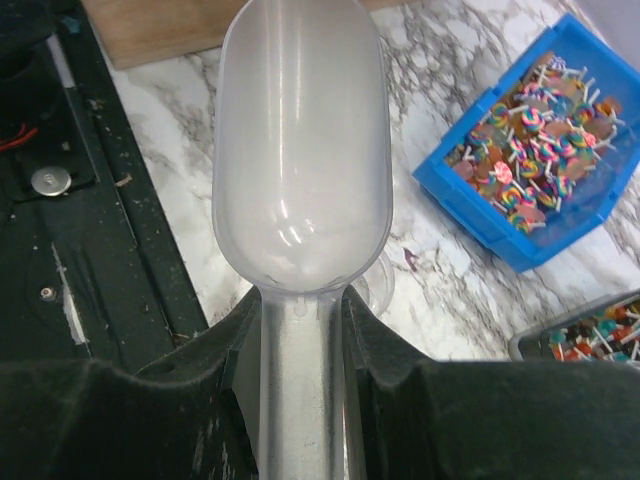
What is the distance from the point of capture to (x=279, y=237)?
12.2cm

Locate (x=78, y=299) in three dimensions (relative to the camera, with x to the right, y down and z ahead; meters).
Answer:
(-0.203, 0.047, 0.323)

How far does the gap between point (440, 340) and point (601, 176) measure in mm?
231

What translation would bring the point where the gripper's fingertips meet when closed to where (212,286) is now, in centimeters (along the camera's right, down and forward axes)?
(-9.4, 2.0, 20.3)

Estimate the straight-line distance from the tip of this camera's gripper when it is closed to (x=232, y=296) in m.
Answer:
0.220

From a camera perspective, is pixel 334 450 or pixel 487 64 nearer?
pixel 334 450

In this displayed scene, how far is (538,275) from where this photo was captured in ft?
1.434

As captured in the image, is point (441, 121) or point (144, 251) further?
point (441, 121)

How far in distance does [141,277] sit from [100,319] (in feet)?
0.152

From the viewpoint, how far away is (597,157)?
425 mm

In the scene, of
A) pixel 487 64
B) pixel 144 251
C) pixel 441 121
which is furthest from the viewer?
pixel 487 64

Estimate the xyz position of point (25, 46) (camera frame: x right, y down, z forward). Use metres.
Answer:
(-0.216, -0.143, 0.282)

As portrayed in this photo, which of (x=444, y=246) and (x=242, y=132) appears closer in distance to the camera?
(x=242, y=132)

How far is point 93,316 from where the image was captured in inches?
12.69

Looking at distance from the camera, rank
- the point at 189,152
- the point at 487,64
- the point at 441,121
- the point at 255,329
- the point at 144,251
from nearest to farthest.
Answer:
the point at 255,329 < the point at 144,251 < the point at 189,152 < the point at 441,121 < the point at 487,64

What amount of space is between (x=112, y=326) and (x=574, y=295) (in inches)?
18.69

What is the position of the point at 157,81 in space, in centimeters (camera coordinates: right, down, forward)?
(-17.4, -16.9, 40.7)

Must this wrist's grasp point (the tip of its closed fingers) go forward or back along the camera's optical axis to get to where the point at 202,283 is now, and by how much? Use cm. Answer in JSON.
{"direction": "forward", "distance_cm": 20.2}

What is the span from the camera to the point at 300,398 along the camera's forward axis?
0.378 ft

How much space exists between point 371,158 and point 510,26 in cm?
59.1

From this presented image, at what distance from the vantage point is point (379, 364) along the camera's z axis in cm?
7.5

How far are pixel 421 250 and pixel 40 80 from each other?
38.5 centimetres

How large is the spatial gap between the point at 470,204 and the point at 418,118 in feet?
0.474

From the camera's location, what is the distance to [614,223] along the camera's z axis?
490 mm

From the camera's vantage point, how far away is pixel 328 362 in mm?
118

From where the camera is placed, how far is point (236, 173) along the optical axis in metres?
0.126

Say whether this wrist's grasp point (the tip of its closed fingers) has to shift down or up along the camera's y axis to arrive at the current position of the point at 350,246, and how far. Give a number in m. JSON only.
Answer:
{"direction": "up", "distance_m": 0.018}
